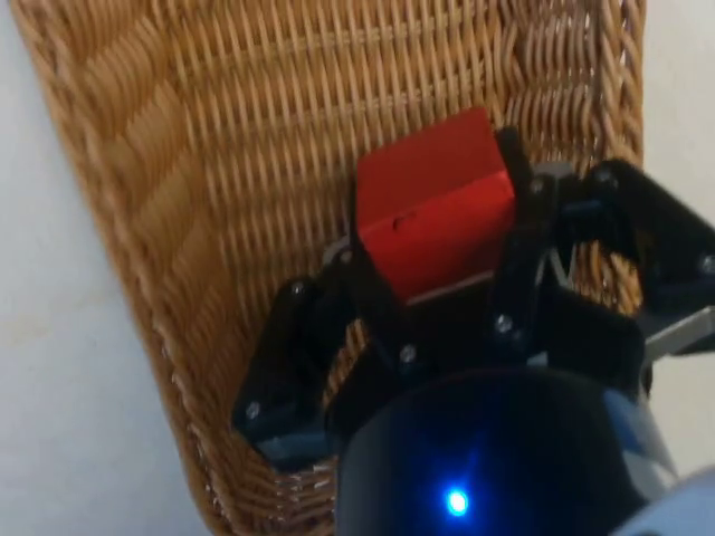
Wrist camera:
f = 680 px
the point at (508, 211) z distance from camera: 18.3 cm
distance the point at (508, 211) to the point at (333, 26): 11.5 cm
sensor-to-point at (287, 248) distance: 28.6 cm
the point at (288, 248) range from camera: 28.6 cm
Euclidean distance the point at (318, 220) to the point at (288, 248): 1.8 cm
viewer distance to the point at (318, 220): 28.2 cm
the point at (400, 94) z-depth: 26.5 cm
